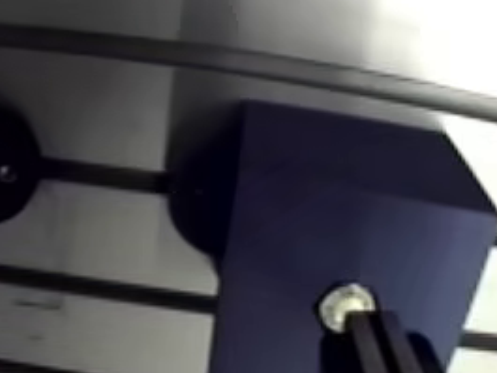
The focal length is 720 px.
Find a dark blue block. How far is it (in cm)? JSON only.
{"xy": [364, 208], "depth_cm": 19.4}
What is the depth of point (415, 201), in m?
0.193
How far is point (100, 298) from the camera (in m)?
0.294
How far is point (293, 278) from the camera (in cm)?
20.5
